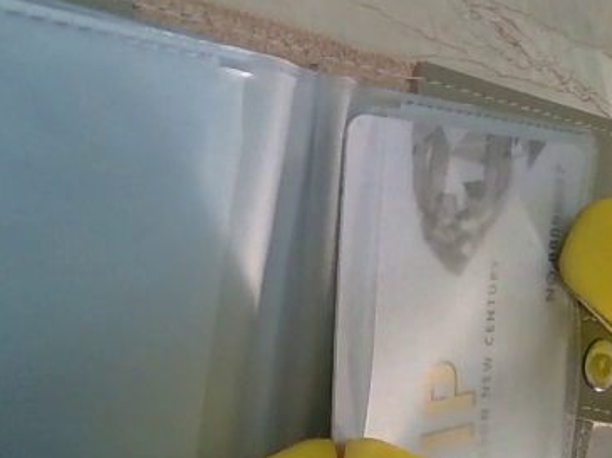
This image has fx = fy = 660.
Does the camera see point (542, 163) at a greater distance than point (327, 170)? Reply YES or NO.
YES.
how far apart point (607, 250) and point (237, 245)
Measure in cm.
6.4 centimeters.
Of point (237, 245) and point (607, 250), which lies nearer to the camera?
Point (237, 245).
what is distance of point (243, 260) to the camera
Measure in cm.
8.7 centimeters.
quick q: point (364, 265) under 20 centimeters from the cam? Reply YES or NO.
YES.
